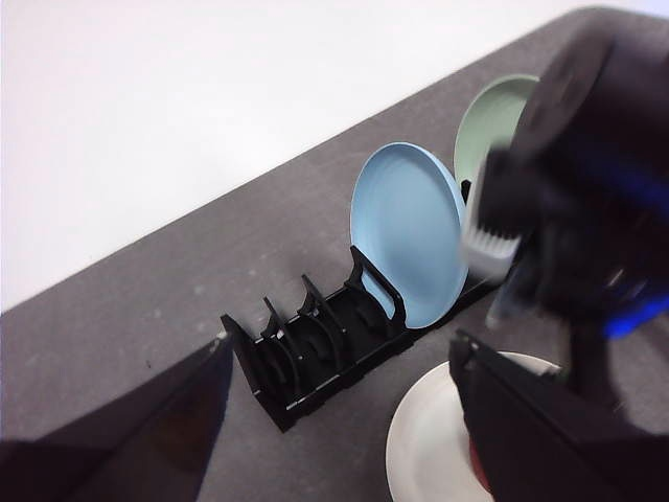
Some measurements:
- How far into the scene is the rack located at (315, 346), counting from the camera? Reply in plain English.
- It's 55.6 cm away.
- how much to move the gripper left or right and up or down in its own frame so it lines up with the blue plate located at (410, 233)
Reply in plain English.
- The sideways and vertical offset from the gripper's axis to the blue plate located at (410, 233) is 7.8 cm to the right and 9.9 cm down.
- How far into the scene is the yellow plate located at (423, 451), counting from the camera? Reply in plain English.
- It's 45.0 cm away.
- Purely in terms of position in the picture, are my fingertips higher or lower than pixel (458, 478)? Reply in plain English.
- In the picture, the fingertips appear higher than pixel (458, 478).
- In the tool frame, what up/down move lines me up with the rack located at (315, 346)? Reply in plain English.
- The up/down offset of the rack located at (315, 346) from the tool axis, in the tool frame, is 22.7 cm down.
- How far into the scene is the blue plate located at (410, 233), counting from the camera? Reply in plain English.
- It's 54.2 cm away.
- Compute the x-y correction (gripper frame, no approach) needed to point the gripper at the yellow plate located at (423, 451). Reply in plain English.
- Roughly 7.7 cm to the right and 26.2 cm down.
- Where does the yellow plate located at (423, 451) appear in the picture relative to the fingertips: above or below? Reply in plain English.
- The yellow plate located at (423, 451) appears below the fingertips in the picture.
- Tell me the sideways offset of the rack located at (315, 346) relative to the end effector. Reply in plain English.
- From here, 3.2 cm to the left.
